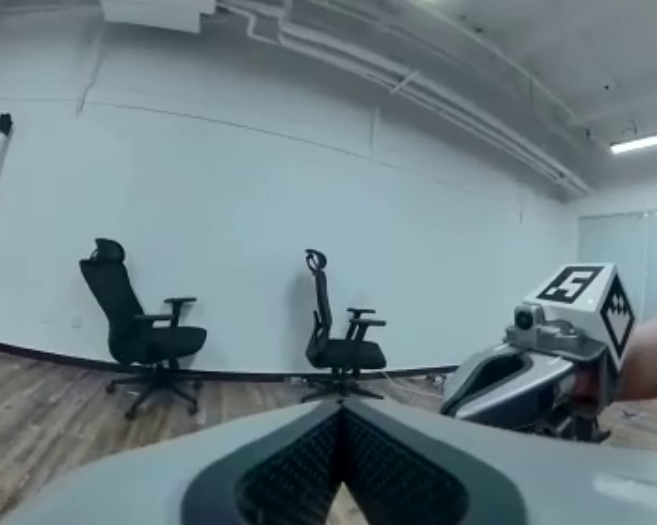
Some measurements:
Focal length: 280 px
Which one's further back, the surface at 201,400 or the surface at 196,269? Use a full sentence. From the camera's viewpoint, the farther of the surface at 201,400 and the surface at 196,269 is the surface at 196,269.
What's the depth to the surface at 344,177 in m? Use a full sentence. The distance between the lens and the surface at 344,177 is 2.40m.
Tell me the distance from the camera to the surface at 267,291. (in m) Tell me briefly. The camera depth at the surface at 267,291 is 2.21m.
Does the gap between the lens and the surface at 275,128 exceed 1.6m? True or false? True.
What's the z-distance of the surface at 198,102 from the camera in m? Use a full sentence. The z-distance from the camera to the surface at 198,102 is 1.98m.
